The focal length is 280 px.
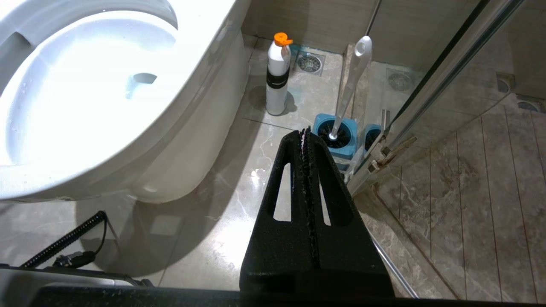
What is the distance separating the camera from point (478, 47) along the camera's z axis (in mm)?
246

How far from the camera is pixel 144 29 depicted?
0.556 m

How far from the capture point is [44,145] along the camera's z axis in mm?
446

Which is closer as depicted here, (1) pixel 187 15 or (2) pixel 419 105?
(2) pixel 419 105

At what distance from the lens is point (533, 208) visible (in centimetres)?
71.5

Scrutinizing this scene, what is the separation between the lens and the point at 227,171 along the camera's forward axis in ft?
2.506

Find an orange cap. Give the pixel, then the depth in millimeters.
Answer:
(280, 39), 635 millimeters

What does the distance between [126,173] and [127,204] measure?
14.96 inches

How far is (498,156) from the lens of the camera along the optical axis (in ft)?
2.574

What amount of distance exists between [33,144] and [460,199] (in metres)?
0.938

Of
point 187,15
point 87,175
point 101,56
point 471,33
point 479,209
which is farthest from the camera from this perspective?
point 479,209

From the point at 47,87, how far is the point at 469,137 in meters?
1.059

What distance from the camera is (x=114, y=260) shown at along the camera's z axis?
2.164 feet

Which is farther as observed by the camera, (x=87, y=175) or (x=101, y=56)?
(x=101, y=56)

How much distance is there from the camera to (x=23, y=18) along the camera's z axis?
46.4 centimetres

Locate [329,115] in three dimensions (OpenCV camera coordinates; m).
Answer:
(0.136, -0.089, 0.651)

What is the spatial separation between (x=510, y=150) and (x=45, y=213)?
1324mm

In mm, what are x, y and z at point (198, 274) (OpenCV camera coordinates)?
(-174, 291, 647)
